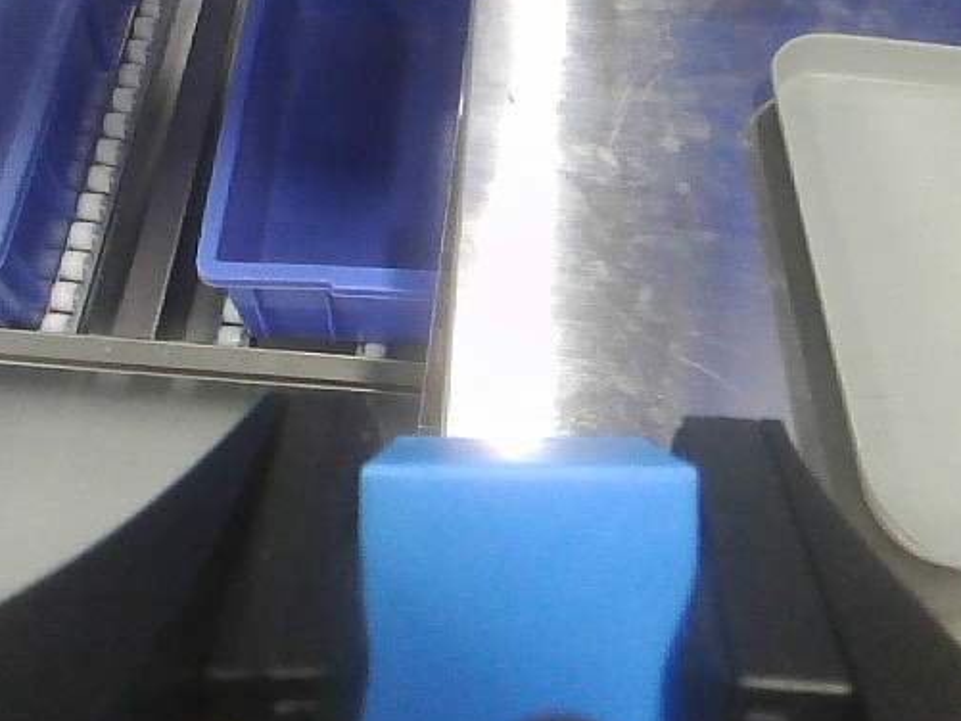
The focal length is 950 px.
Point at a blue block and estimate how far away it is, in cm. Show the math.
Location: (530, 578)
Edge pixels: (365, 605), (687, 608)
Span in pixels = √((687 - 365)² + (608 - 605)²) = 322 px
True span ≈ 2.9 cm
Depth = focal length · true span / span in pixels = 950 · 2.9 / 322 = 8.6 cm
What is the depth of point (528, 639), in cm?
8.5
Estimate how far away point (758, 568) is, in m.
0.084
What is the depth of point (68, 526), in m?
1.059
